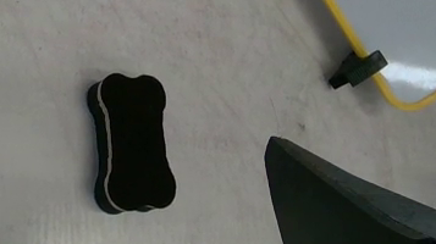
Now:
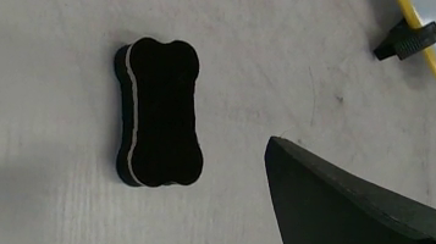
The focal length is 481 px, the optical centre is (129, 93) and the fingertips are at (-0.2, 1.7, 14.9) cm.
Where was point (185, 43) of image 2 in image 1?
[151, 77]
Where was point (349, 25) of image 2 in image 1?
[304, 58]
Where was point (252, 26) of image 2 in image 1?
[213, 62]
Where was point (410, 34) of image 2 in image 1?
[359, 63]
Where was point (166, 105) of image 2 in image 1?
[137, 134]
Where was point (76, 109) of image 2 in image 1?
[53, 142]
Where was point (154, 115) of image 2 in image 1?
[127, 143]
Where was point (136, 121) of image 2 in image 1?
[110, 150]
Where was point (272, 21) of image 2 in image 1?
[232, 57]
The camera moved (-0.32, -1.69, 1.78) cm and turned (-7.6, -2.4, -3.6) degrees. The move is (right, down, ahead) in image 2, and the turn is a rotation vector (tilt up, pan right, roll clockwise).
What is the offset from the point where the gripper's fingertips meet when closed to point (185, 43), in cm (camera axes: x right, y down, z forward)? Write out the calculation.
Same point in image 1: (151, 77)
Lens distortion: small
Corrected for the turn = (151, 77) rotated by (7.6, 2.4, 3.6) degrees = (175, 14)
Parallax in y = 14 - 43 = -29 px
Pixels from centre = 14 - 93 = -79 px
Depth = (focal length · move down - pixels from centre · move ahead) / parallax = (481 · (-1.69) - (-79) · 1.78) / (-29) = (-812.89 - (-140.62)) / (-29) = -672.27 / (-29) = 23.2 cm
Right of the camera = (x - centre x) · depth / focal length = (185 - 129) · 23.2 / 481 = 2.7 cm
Down from the camera = (y - centre y) · depth / focal length = (43 - 93) · 23.2 / 481 = -2.4 cm
Offset = (right, down, depth) - fingertips = (2.7, -2.4, 23.2) - (-0.2, 1.7, 14.9) = (2.9, -4.1, 8.3) cm
Between the fingers? no
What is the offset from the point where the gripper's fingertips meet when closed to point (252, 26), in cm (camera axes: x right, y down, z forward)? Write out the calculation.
Same point in image 1: (213, 62)
Lens distortion: small
Corrected for the turn = (213, 62) rotated by (7.6, 2.4, 3.6) degrees = (239, 3)
Parallax in y = 3 - 26 = -23 px
Pixels from centre = 3 - 93 = -90 px
Depth = (focal length · move down - pixels from centre · move ahead) / parallax = (481 · (-1.69) - (-90) · 1.78) / (-23) = (-812.89 - (-160.2)) / (-23) = -652.69 / (-23) = 28.4 cm
Right of the camera = (x - centre x) · depth / focal length = (252 - 129) · 28.4 / 481 = 7.3 cm
Down from the camera = (y - centre y) · depth / focal length = (26 - 93) · 28.4 / 481 = -4.0 cm
Offset = (right, down, depth) - fingertips = (7.3, -4.0, 28.4) - (-0.2, 1.7, 14.9) = (7.5, -5.7, 13.5) cm
Between the fingers? no
